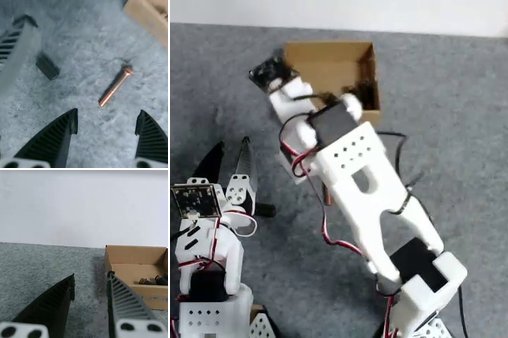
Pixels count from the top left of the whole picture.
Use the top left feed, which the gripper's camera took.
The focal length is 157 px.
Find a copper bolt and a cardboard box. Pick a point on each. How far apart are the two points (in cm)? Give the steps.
Copper bolt: at (115, 88), depth ≈ 24.0 cm
Cardboard box: at (153, 26), depth ≈ 21.0 cm
Difference in the image plane ≈ 9.4 cm
Depth difference = 24.0 − 21.0 = 3.0 cm
Distance = √(difference in the image plane² + depth difference²) = √(9.4² + 3.0²) = 9.9 cm
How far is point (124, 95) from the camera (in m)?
0.25
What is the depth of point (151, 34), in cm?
23.8
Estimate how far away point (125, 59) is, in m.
0.24
